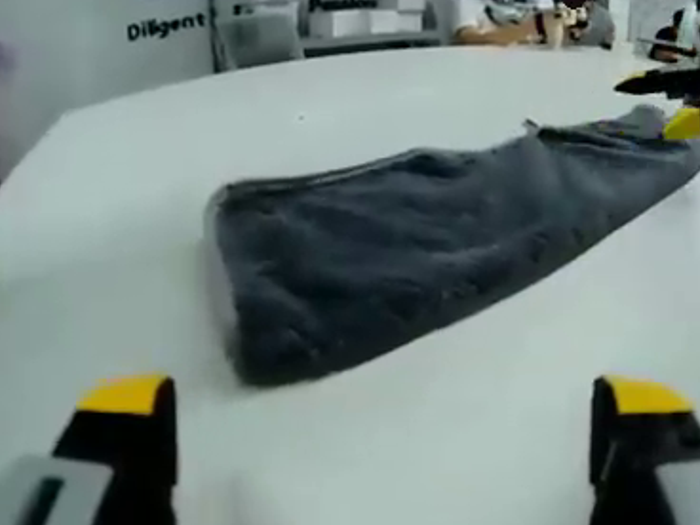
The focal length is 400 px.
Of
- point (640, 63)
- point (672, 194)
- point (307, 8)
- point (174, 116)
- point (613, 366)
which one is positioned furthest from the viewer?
point (307, 8)

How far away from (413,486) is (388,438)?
25 millimetres

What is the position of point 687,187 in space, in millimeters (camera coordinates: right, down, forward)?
(356, -66, 307)

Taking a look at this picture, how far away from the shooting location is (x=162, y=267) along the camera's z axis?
0.267 meters

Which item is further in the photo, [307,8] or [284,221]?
[307,8]

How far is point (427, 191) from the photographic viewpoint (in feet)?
0.930

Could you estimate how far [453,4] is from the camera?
142.7 cm

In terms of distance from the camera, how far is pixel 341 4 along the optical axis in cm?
248.0

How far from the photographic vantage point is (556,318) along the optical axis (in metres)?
0.202

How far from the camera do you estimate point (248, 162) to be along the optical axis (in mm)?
409

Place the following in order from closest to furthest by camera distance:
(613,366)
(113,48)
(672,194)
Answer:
(613,366), (672,194), (113,48)

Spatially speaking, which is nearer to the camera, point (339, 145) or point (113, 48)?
point (339, 145)

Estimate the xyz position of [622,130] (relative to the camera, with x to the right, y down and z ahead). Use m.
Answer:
(0.331, -0.152, 0.384)

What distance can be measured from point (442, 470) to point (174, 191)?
1.127ft

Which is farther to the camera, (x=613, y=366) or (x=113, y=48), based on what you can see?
(x=113, y=48)

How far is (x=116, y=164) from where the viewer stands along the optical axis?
45.0cm

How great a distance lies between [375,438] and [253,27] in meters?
1.583

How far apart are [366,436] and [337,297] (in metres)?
0.071

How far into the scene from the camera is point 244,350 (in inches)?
7.10

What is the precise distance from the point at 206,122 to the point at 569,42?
1.554 metres

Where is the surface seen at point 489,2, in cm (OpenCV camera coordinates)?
(61.4, -116.5, 144.8)

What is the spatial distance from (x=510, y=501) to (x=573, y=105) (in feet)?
2.101

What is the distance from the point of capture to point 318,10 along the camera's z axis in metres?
2.430
